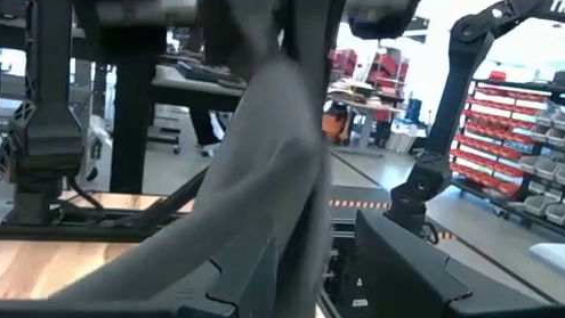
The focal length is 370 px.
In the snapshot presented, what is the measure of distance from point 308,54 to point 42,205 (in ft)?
1.565

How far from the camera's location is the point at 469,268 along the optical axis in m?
0.067

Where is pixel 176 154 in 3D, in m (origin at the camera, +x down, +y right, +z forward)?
(-0.040, -0.960, 3.369)

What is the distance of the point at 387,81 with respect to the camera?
451.8cm

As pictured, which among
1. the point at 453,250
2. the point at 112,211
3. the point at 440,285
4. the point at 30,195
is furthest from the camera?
the point at 453,250

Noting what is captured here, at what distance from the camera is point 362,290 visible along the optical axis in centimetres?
66.3

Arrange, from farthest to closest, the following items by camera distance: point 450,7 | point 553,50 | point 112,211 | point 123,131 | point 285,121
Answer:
point 450,7, point 553,50, point 123,131, point 112,211, point 285,121

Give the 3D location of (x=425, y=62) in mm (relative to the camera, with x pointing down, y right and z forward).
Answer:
(-1175, 1730, 4452)

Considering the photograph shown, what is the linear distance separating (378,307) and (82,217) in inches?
21.87

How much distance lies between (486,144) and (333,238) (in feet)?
12.101

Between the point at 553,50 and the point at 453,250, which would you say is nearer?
the point at 453,250

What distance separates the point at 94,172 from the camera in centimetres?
244.3

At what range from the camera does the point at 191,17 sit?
19.5 cm

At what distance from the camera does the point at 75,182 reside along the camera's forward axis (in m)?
0.530

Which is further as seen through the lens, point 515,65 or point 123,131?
point 515,65

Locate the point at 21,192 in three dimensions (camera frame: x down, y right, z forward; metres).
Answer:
(0.044, -0.343, 0.486)

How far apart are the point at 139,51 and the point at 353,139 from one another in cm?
469.0

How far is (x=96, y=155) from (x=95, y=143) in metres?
0.151

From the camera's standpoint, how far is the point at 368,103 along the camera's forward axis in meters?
4.582

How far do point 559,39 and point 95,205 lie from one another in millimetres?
4253

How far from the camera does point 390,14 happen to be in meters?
0.222

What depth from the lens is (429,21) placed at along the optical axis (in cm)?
436.3

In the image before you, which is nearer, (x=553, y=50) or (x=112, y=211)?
(x=112, y=211)
